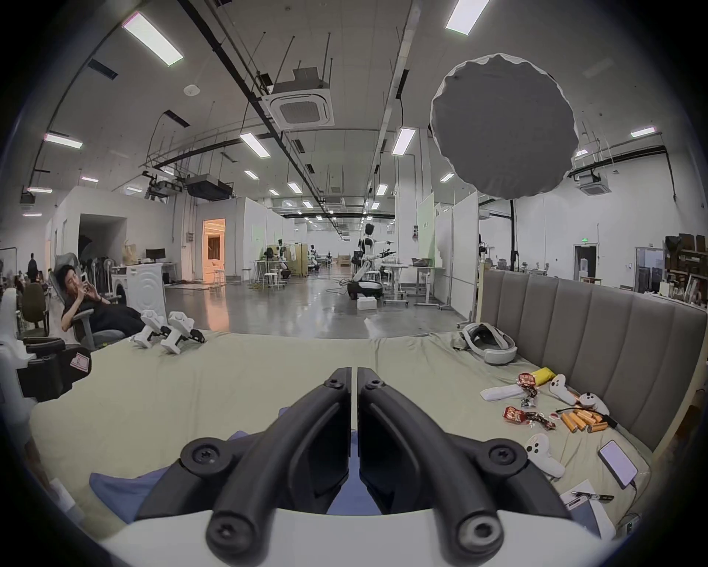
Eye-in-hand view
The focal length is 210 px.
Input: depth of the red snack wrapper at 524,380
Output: It's 19 in away.
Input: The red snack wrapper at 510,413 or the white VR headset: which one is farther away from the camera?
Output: Probably the white VR headset.
